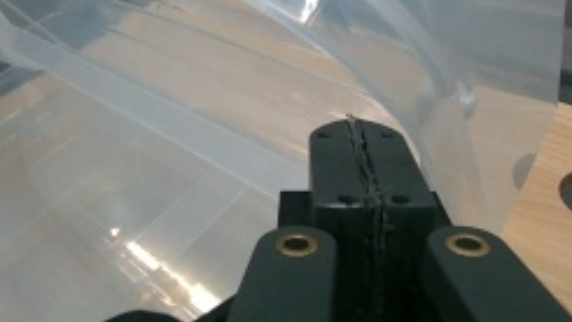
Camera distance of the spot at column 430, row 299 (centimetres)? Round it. 7
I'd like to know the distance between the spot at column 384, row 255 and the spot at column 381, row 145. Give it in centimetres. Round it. 4
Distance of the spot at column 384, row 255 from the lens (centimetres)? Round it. 8
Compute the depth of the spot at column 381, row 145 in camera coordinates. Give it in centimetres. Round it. 11
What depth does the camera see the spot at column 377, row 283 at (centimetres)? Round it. 8
